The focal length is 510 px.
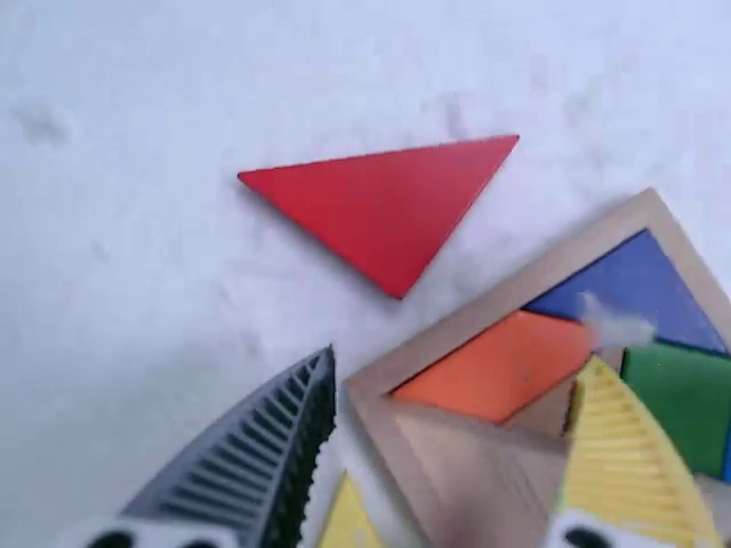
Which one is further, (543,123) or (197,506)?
(543,123)

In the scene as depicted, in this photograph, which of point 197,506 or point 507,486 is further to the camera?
point 507,486

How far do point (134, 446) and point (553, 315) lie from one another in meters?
0.143

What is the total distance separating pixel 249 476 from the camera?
0.286 ft

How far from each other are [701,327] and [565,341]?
44mm

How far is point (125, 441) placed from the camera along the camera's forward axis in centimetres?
17.0

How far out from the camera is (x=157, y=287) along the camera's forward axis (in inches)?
6.91

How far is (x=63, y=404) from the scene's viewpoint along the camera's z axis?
172mm

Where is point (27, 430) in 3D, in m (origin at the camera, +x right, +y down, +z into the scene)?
(-0.111, 0.052, 0.171)

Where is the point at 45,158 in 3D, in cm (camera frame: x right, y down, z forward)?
(-11.1, -4.0, 18.0)

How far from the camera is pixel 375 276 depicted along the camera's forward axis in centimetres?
16.9

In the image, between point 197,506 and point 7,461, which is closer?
point 197,506

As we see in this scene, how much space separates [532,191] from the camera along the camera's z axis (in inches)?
7.04

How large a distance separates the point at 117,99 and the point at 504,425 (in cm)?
17.2

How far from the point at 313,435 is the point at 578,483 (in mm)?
51

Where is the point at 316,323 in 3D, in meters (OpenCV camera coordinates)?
(-0.016, 0.017, 0.174)

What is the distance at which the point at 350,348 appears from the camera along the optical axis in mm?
174

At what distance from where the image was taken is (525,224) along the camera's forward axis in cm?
17.8

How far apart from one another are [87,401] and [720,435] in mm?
202

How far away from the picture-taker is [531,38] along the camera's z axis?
0.602ft

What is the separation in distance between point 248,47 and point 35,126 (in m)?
0.079
